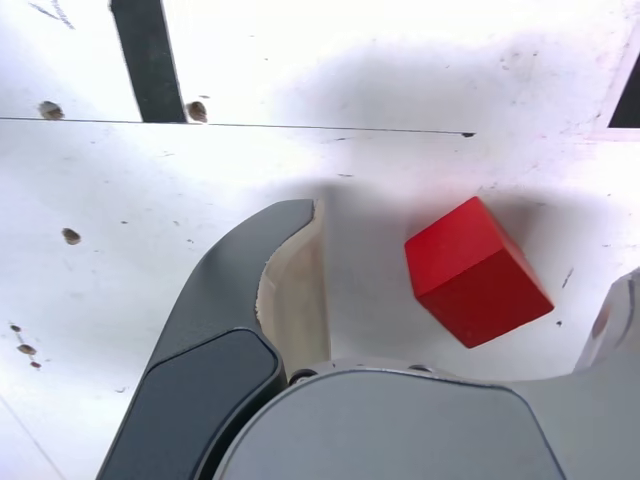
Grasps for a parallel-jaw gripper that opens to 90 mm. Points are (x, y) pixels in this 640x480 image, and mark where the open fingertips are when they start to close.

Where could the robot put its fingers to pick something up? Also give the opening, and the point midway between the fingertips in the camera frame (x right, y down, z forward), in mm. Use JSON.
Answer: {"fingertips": [[390, 291], [547, 205]], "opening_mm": 77, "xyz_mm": [64, 5, 173]}

